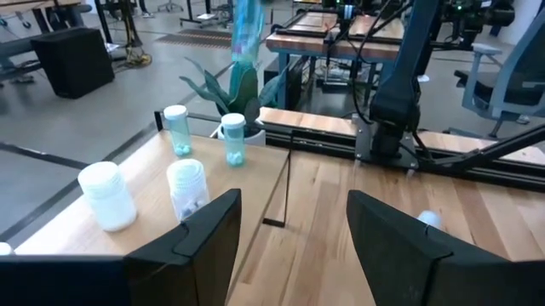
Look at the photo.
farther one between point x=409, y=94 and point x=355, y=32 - Point x=355, y=32
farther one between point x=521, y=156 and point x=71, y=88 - Point x=71, y=88
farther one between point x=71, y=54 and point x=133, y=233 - Point x=71, y=54
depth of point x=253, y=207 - 29 centimetres
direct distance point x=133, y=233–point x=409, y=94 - 50 centimetres
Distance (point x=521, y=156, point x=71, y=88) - 346 centimetres
